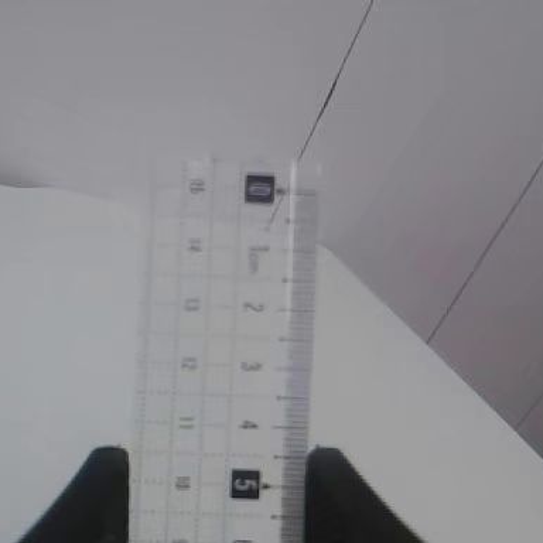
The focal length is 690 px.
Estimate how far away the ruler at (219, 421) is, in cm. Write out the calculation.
Actual size ≈ 2.9 cm
Opposite edges: (136, 418), (307, 425)
Apparent size = √((307 − 136)² + (425 − 418)²) = 171 px
Distance = focal length × actual size / apparent size = 690 × 2.9 / 171 = 11.7 cm
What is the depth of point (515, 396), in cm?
138.5
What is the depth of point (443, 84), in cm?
88.1
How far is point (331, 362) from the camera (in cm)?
67.0
